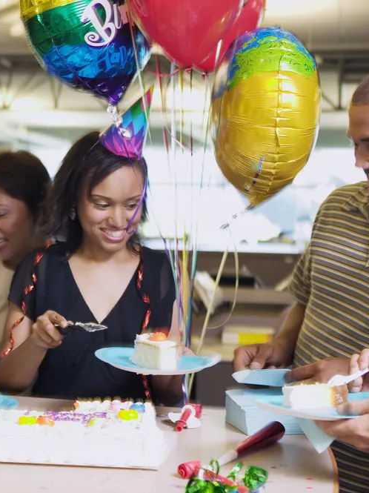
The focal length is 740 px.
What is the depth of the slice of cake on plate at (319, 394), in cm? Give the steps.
Opposite edges: (283, 395), (348, 395)
Physical span ~ 12.6 cm
Apparent span = 348 - 283 = 65 px
Distance from the camera = focal length * physical span / apparent span = 740 * 12.6 / 65 = 143.4 cm
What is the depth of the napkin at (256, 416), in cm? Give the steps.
Opposite edges: (225, 418), (296, 418)
Physical span ~ 16.0 cm
Apparent span = 296 - 225 = 71 px
Distance from the camera = focal length * physical span / apparent span = 740 * 16.0 / 71 = 166.8 cm
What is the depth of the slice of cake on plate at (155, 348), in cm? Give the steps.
Opposite edges: (132, 355), (178, 355)
Physical span ~ 10.5 cm
Apparent span = 178 - 132 = 46 px
Distance from the camera = focal length * physical span / apparent span = 740 * 10.5 / 46 = 168.9 cm
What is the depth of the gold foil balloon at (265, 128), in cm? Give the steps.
Opposite edges: (260, 28), (258, 205)
Physical span ~ 39.1 cm
Apparent span = sqrt((260 - 258)**2 + (205 - 28)**2) = 177 px
Distance from the camera = focal length * physical span / apparent span = 740 * 39.1 / 177 = 163.5 cm
